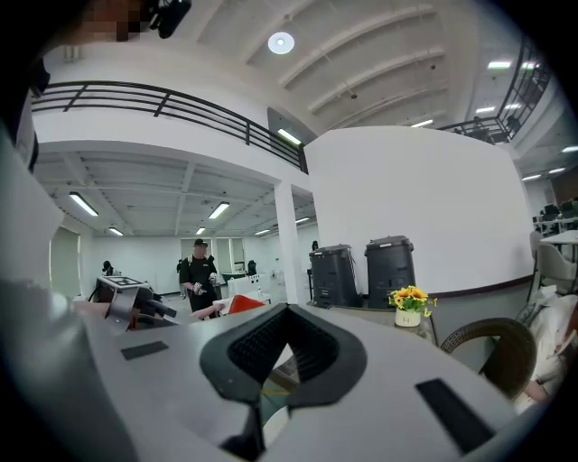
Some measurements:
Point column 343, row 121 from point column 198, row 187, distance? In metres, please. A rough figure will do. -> 5.7 m
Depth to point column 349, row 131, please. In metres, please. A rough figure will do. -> 2.2 m
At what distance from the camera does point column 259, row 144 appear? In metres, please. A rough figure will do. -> 2.2 m
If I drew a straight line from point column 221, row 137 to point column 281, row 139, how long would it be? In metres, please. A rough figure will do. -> 1.5 m
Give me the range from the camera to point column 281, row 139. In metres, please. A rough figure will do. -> 2.6 m
